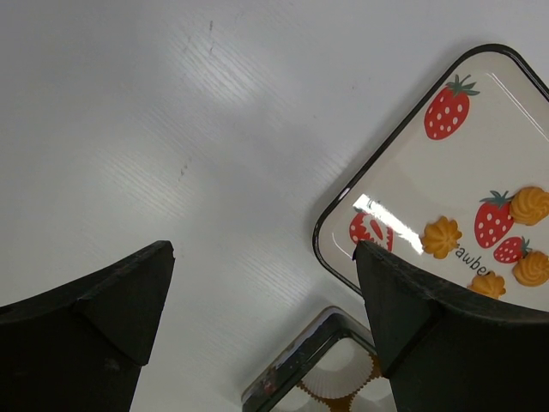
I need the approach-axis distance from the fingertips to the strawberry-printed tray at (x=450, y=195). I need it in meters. 0.148 m.
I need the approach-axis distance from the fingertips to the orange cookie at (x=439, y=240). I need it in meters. 0.118 m.
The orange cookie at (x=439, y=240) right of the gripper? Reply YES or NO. YES.
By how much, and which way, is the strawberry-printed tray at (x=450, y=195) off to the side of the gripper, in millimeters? 187 mm right.
